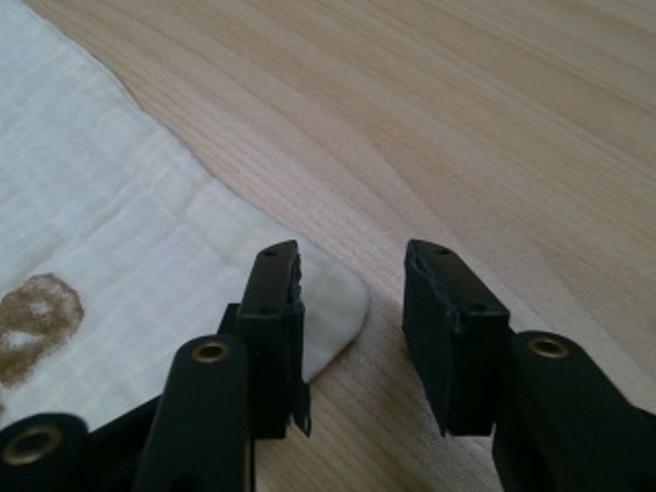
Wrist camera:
The cloth at (35, 185) lies at roughly 13 cm from the camera.
In camera coordinates, the surface at (132, 228) has a depth of 13 cm.
The surface at (9, 179) lies at a distance from the cloth at (35, 185) of about 1 cm.
The estimated depth of the surface at (242, 83) from the camera is 15 cm.
Of the pair the surface at (148, 267) and the surface at (404, 128), the one farther out is the surface at (404, 128).
The actual distance between the surface at (242, 83) and the surface at (132, 228) is close to 6 cm.
